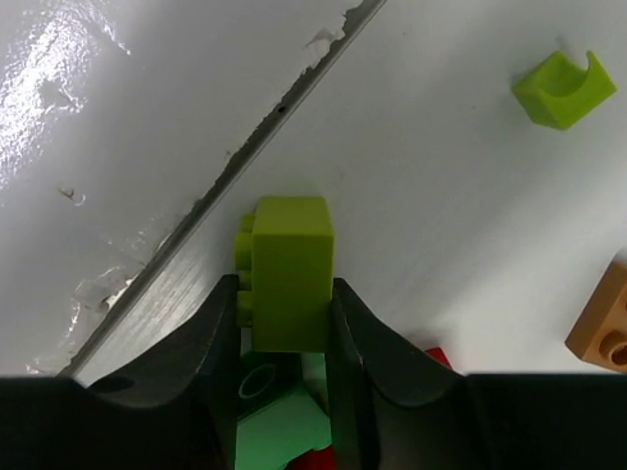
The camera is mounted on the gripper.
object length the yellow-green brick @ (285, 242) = 41 millimeters
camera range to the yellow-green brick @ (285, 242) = 116 millimeters
